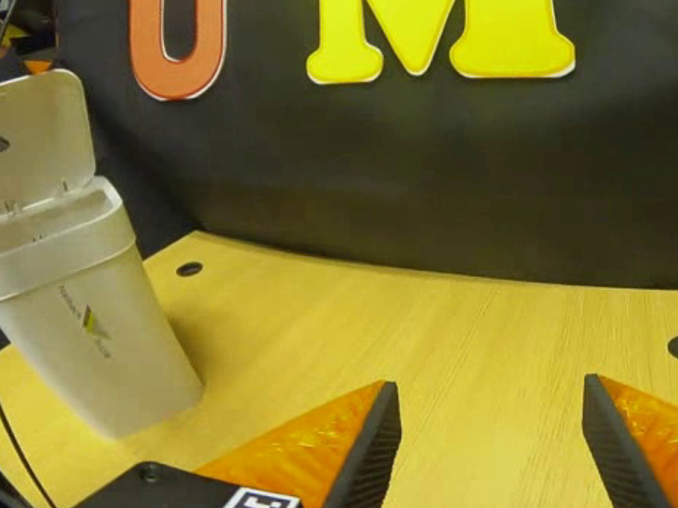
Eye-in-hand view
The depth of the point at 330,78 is 23.4 in.
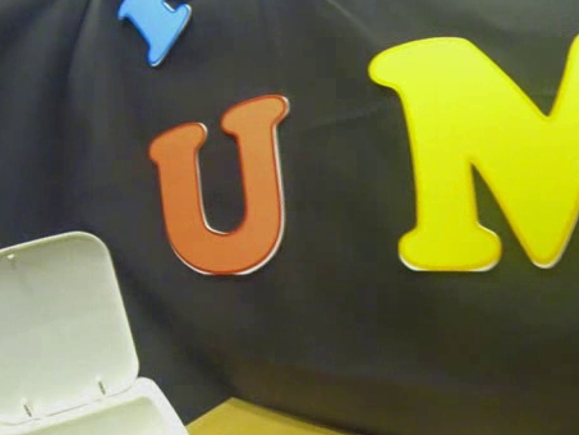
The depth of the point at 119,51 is 28.9 in.
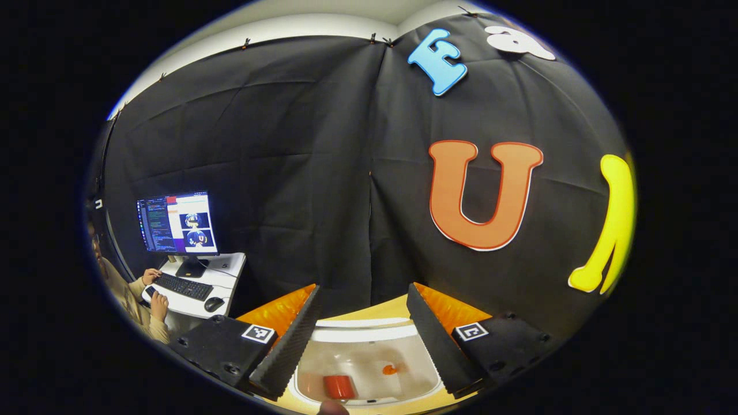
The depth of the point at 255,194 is 26.5 in.
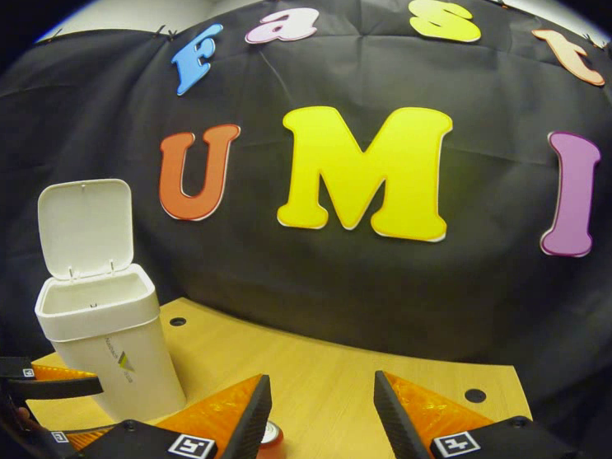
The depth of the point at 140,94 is 27.3 in.
